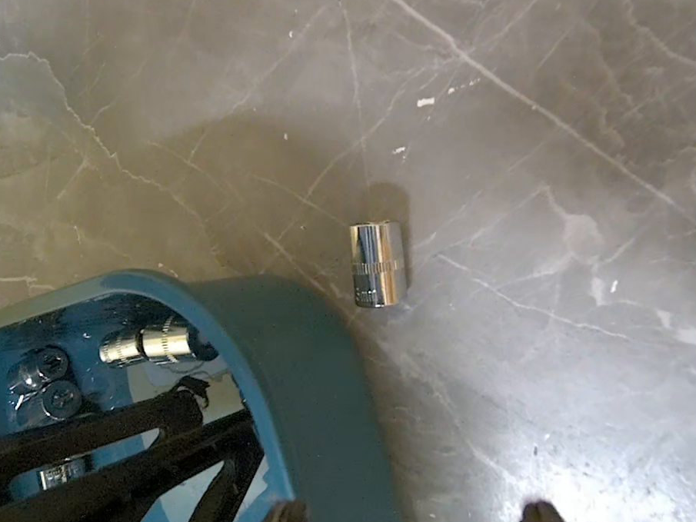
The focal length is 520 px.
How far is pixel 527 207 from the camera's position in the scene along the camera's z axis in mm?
157

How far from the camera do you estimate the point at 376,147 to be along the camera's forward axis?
0.181 metres

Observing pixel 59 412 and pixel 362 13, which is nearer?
pixel 362 13

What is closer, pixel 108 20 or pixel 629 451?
pixel 629 451

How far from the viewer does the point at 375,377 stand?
0.193 m

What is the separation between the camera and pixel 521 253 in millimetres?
160

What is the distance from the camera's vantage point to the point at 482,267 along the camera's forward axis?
0.167m

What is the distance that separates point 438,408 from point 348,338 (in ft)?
0.129

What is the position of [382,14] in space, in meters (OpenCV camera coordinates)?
(0.013, -0.079, 0.173)

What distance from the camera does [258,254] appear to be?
8.39 inches

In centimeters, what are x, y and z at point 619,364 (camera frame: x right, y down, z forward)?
(8.2, 2.9, 15.0)

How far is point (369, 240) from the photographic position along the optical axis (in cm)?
17.1

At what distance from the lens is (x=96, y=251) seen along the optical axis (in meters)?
0.263

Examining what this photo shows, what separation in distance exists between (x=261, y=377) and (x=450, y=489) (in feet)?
0.291

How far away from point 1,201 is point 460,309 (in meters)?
0.260

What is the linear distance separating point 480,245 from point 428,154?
33 millimetres

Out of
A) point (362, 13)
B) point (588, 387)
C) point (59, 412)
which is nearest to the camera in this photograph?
point (588, 387)

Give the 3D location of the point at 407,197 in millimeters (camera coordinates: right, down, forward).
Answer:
(22, -21, 177)

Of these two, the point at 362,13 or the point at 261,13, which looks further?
the point at 261,13

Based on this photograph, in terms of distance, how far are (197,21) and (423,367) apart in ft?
0.515

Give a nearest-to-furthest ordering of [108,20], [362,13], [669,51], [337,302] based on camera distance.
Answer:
[669,51] < [362,13] < [337,302] < [108,20]

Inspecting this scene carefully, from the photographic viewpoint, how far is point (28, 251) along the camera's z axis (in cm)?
29.0

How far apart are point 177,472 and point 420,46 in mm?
144
